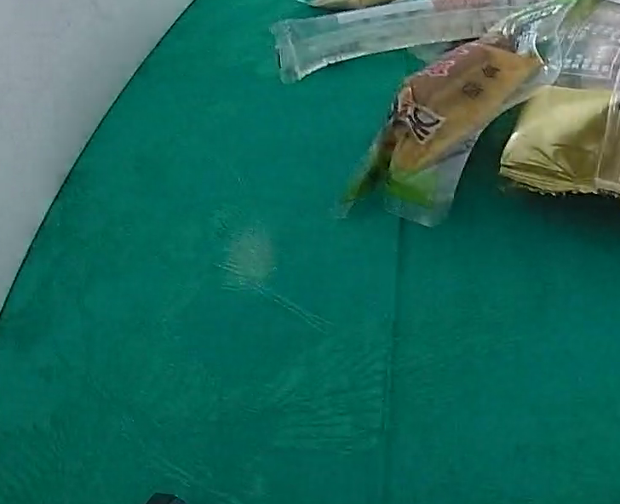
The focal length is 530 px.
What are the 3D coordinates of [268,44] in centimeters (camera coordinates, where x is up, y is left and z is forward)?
(10.1, 2.3, 24.1)

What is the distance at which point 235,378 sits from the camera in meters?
0.131

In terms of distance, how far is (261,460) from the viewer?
11.6cm

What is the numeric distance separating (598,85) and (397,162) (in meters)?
0.061

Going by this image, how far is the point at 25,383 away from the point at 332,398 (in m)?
0.097

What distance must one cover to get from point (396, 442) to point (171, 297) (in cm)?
7.8

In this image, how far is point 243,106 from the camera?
8.22 inches

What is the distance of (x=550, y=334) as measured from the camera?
0.122 m

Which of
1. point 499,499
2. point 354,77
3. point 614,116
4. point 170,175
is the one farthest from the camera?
point 354,77

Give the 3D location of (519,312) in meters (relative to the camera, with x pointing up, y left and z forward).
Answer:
(-0.015, -0.054, 0.128)

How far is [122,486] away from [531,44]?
0.563ft

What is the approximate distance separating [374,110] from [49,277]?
130 millimetres

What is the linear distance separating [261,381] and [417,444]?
0.042 metres

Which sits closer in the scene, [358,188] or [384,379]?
[384,379]

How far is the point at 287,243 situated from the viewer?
15.6 cm

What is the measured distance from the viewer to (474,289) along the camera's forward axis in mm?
135

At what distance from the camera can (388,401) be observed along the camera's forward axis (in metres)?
0.119

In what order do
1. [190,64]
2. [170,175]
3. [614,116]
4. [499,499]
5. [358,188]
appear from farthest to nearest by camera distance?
[190,64]
[170,175]
[358,188]
[614,116]
[499,499]

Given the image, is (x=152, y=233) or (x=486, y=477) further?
(x=152, y=233)

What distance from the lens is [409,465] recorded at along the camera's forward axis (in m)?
0.108

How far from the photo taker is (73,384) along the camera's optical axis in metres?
0.139

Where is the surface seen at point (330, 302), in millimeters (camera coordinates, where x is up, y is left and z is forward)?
(-13, -5, 140)

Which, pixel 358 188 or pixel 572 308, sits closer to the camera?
pixel 572 308
